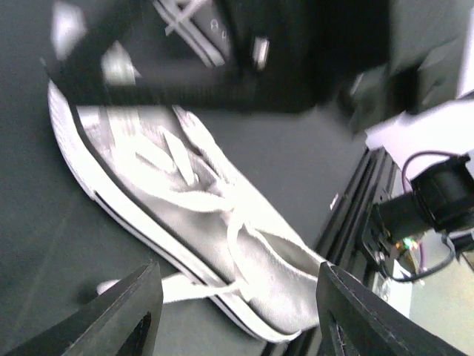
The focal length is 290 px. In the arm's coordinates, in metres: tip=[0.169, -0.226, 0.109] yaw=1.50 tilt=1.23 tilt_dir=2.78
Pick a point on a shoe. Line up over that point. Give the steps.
Shoe: at (149, 163)
Going straight down, the gripper lands at: (120, 331)
Offset right in the image ≈ -0.019 m (measured parallel to the ground, though from here the point appears right of the landing spot)
Offset up in the image ≈ 0.087 m
Image right, in the arm's axes = (cos(yaw), sin(yaw)) = (cos(1.50), sin(1.50)) = (0.071, 0.997)
Image up, in the arm's axes = (-sin(yaw), cos(yaw)) = (-0.997, 0.071)
Move = offset right × image right + offset up × image up = -0.019 × (0.071, 0.997) + 0.087 × (-0.997, 0.071) = (-0.088, -0.013) m
New position = tip + move = (0.169, -0.226) + (-0.088, -0.013) = (0.081, -0.239) m
Length of the move = √((-0.088)² + (-0.013)²) = 0.089 m
Lined up before the move (within 0.02 m)? 0.089 ≥ 0.02, so no
